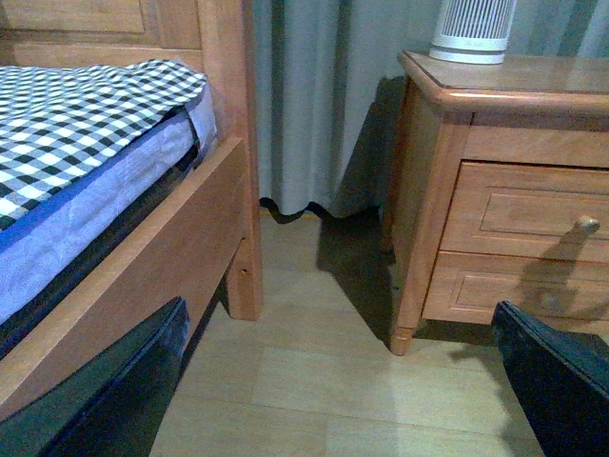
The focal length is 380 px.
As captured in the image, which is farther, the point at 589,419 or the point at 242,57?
the point at 242,57

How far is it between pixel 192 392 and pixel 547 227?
591 mm

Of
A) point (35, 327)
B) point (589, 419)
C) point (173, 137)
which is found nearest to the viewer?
point (589, 419)

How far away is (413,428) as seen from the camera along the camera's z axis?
1.901 ft

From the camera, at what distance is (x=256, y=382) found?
64.3 centimetres

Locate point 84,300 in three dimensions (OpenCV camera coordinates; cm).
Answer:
(-14.3, 4.3, 24.5)

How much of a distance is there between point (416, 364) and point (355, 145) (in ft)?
1.76

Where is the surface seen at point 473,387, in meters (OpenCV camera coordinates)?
(0.283, 0.257, 0.630)

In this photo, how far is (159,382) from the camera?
86 millimetres

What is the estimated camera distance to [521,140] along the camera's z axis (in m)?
0.45

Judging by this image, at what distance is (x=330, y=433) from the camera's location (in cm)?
57.2

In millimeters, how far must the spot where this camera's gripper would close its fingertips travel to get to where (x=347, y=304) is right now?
722

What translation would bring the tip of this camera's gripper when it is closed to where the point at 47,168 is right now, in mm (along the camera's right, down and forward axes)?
(-174, -64, 140)

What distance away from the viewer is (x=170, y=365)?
0.296 ft

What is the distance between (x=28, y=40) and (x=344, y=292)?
0.69 meters

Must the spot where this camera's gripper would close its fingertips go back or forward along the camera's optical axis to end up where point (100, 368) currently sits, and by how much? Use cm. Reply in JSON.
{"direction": "back", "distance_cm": 3.0}

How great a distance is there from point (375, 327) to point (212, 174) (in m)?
0.47

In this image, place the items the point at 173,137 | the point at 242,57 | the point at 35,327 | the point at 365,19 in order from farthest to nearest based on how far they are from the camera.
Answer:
the point at 365,19 → the point at 242,57 → the point at 173,137 → the point at 35,327

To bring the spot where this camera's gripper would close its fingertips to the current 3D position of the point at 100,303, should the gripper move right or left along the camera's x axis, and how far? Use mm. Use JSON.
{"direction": "left", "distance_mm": 144}

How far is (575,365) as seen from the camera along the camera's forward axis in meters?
0.07

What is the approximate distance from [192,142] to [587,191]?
0.50m

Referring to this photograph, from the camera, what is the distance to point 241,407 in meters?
0.60

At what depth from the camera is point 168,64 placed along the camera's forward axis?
457 millimetres

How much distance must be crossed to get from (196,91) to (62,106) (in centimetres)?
15.2

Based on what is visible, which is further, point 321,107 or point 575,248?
point 321,107

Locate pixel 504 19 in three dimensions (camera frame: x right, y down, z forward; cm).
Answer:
(31.5, -33.7, 59.1)

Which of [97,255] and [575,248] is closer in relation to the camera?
[97,255]
